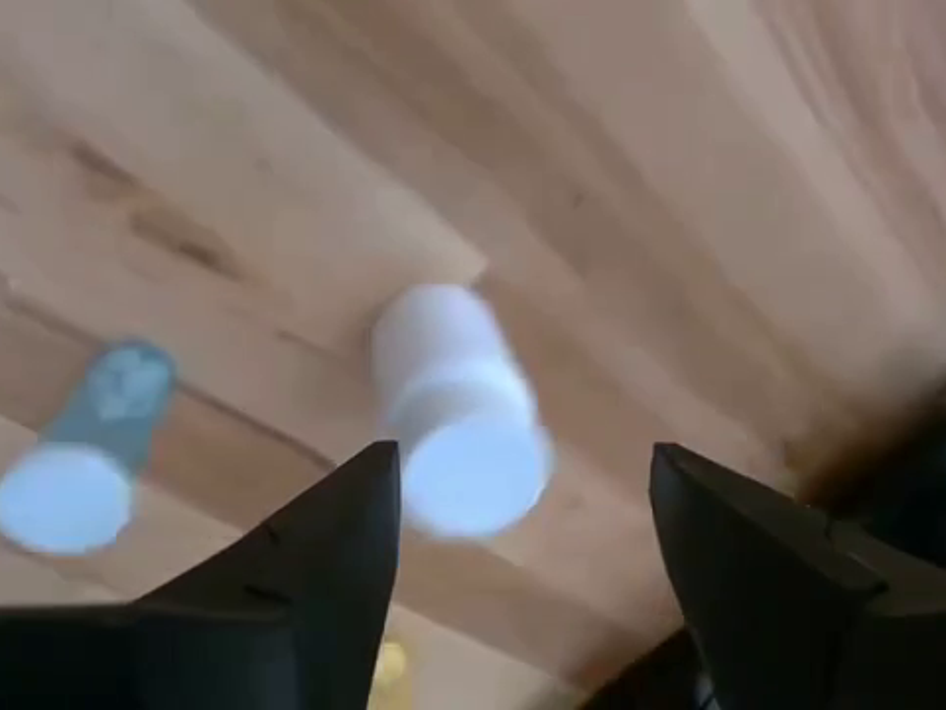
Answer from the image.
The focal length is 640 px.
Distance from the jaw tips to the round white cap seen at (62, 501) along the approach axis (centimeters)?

2.5 cm

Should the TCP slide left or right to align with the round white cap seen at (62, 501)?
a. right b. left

b. left

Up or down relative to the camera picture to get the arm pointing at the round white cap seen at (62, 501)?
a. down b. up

a. down

